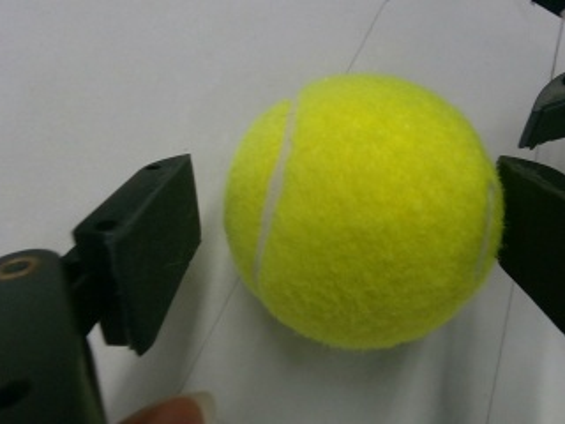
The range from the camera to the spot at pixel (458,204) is 7.0 centimeters.
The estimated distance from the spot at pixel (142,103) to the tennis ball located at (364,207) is 9.9 centimeters.
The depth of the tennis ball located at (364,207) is 6.7 centimeters.
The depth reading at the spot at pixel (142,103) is 13.5 centimeters.
